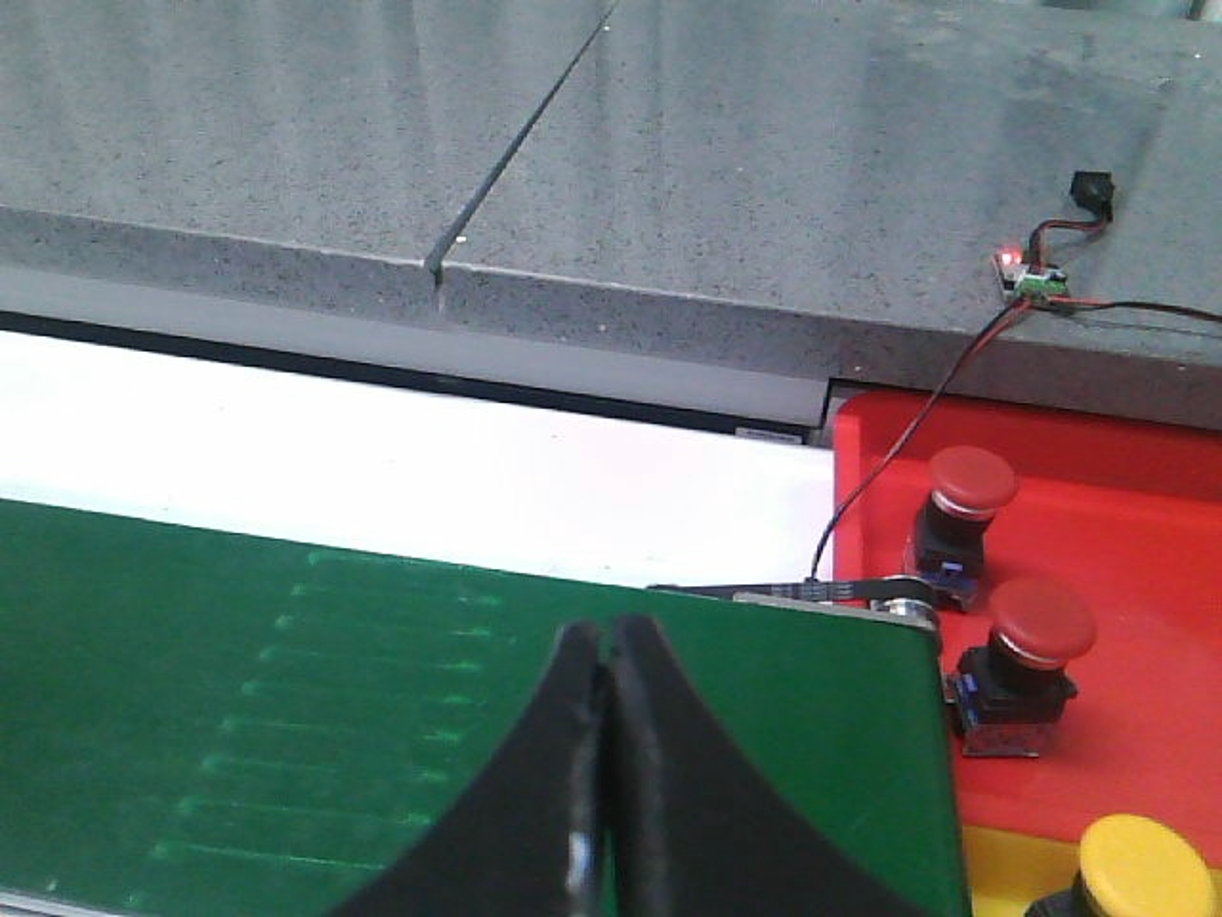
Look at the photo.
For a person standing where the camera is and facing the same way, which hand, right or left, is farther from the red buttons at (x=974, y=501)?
left
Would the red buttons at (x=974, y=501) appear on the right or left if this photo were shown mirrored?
left
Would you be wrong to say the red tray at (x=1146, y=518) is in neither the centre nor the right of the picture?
yes
